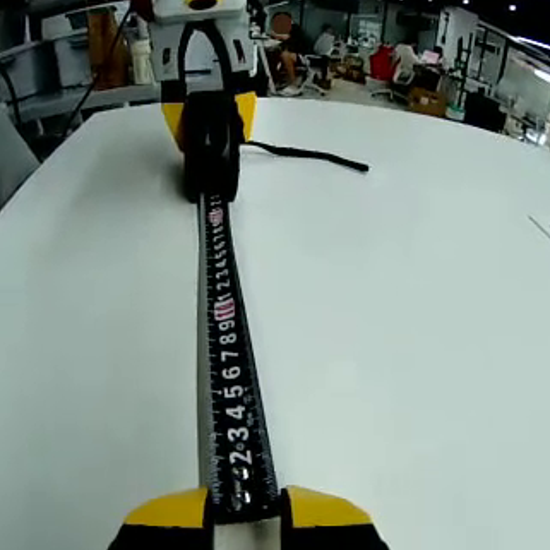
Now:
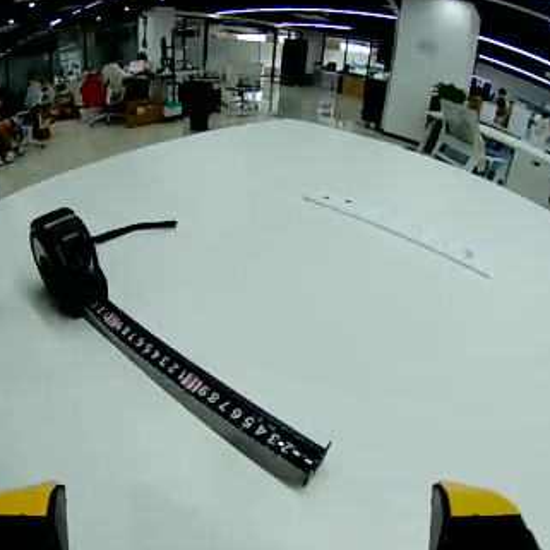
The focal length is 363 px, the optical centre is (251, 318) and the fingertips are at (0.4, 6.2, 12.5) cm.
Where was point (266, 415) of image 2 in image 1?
[256, 399]
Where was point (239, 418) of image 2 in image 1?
[228, 380]
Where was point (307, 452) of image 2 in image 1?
[252, 462]
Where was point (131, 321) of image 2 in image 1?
[227, 222]
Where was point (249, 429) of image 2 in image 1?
[225, 400]
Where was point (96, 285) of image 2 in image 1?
[227, 175]
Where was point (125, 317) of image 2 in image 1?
[226, 217]
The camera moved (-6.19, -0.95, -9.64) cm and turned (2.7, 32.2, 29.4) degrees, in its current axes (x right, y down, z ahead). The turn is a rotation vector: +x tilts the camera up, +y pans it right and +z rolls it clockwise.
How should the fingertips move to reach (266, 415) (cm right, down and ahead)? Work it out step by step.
Match in image 1: (256, 399)
Lens distortion: small
With the camera's turn undone = (256, 399) rotated by (-2.7, -32.2, -29.4) degrees = (93, 471)
Shift in x = 93 − 266 = -173 px
Pixels from centre = 93 − 251 = -158 px
Depth = (focal length × move right − pixels from centre × move ahead) ÷ shift = (363 × (-6.19) − (-158) × (-9.64)) ÷ (-173) = (-2246.97 − 1523.12) ÷ (-173) = -3770.09 ÷ (-173) = 21.8 cm
Right of the camera ≈ 0.9 cm
Down from the camera ≈ 6.0 cm
From the fingertips = (right, down, depth) − fingertips = (0.9, 6.0, 21.8) − (0.4, 6.2, 12.5) = (0.5, -0.2, 9.3) cm
If I closed now, would that point be between the fingertips? no
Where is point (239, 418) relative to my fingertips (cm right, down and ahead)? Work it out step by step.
Match in image 1: (228, 380)
Lens distortion: small
With the camera's turn undone = (228, 380) rotated by (-2.7, -32.2, -29.4) degrees = (49, 474)
Shift in x = 49 − 239 = -190 px
Pixels from centre = 49 − 251 = -202 px
Depth = (focal length × move right − pixels from centre × move ahead) ÷ shift = (363 × (-6.19) − (-202) × (-9.64)) ÷ (-190) = (-2246.97 − 1947.28) ÷ (-190) = -4194.25 ÷ (-190) = 22.1 cm
Right of the camera ≈ -0.8 cm
Down from the camera ≈ 6.3 cm
From the fingertips = (right, down, depth) − fingertips = (-0.8, 6.3, 22.1) − (0.4, 6.2, 12.5) = (-1.2, 0.1, 9.6) cm
If I closed now, would that point be between the fingertips? no
